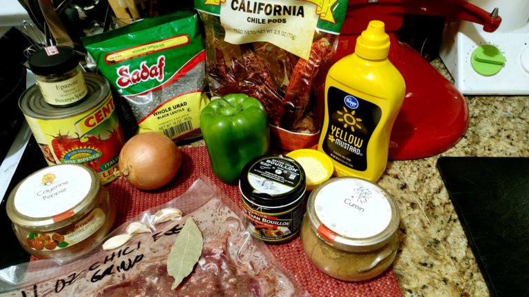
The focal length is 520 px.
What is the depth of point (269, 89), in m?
0.676
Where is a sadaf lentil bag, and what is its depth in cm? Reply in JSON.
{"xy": [156, 71], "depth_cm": 67.3}
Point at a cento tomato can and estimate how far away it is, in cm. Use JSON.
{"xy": [78, 128], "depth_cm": 60.4}
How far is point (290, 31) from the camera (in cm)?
61.1
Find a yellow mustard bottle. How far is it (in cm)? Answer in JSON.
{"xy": [361, 107], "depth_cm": 59.4}
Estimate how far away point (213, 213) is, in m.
0.606
